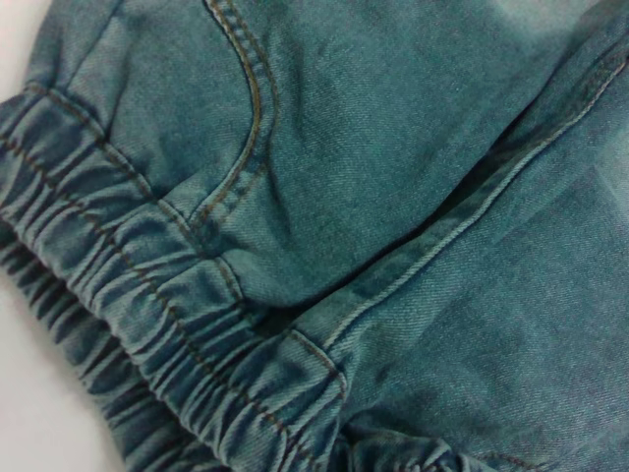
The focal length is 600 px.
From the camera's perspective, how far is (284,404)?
0.194 meters

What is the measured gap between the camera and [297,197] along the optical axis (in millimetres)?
226

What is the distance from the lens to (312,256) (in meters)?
0.222

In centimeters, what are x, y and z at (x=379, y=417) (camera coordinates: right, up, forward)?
(2.7, -6.8, 23.0)

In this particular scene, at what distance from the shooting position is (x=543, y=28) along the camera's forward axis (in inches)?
12.17

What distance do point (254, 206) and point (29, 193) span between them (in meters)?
0.074

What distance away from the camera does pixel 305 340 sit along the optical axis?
20.5cm

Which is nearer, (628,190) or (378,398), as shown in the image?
(378,398)

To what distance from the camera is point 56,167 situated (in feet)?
0.641

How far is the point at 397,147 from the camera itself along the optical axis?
247mm

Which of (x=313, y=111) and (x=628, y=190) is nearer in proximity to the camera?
(x=313, y=111)

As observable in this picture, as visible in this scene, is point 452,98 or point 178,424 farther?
point 452,98

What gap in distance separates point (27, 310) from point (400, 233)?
0.135m

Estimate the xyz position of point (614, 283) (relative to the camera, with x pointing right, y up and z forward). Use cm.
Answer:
(14.4, -2.1, 28.4)

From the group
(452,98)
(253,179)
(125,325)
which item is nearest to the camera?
(125,325)

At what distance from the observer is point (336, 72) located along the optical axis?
0.246 metres

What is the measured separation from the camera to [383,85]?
25.5cm

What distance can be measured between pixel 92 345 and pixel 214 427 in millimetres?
47

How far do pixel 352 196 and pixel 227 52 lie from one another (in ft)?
0.247

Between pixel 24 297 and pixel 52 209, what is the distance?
0.031 meters

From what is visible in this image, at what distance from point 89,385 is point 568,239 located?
21.5cm

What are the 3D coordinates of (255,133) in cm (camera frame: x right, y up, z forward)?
(-2.1, 4.1, 23.3)

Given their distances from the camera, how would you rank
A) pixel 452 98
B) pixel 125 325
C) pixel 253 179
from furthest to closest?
pixel 452 98
pixel 253 179
pixel 125 325
